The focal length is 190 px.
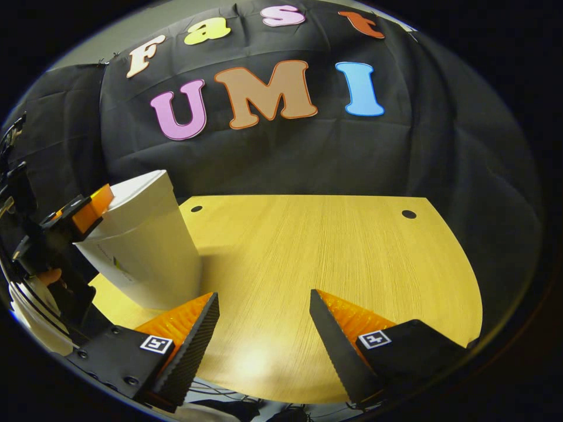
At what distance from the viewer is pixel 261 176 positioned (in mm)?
794

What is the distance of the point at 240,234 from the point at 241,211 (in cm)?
16.0

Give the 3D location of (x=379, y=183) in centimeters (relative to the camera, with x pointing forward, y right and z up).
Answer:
(72.2, 40.9, 13.7)

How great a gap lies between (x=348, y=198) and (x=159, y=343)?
75.1 centimetres

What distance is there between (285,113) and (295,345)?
0.778m

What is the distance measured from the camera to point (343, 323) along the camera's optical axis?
0.091 metres

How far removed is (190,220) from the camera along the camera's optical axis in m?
0.671

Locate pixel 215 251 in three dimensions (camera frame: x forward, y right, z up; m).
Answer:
(0.493, -0.178, -0.122)

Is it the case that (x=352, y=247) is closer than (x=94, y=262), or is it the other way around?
(x=94, y=262)

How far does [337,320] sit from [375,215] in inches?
22.52

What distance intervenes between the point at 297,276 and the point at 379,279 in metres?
0.185

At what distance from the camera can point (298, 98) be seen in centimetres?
60.5

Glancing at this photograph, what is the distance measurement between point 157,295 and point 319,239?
416 mm

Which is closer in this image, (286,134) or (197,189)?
(286,134)

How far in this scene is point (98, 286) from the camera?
0.336 m

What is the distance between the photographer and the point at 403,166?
65.8cm

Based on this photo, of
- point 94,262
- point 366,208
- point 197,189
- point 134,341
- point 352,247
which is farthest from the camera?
point 197,189

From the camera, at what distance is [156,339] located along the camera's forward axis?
0.180ft

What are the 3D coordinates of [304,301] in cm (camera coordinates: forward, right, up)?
(32.9, 4.9, -19.2)

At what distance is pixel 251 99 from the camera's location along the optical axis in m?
0.627

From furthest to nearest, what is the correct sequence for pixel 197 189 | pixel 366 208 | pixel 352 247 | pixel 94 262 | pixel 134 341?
pixel 197 189, pixel 366 208, pixel 352 247, pixel 94 262, pixel 134 341

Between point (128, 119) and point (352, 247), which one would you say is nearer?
point (352, 247)

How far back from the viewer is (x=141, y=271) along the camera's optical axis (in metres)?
0.231
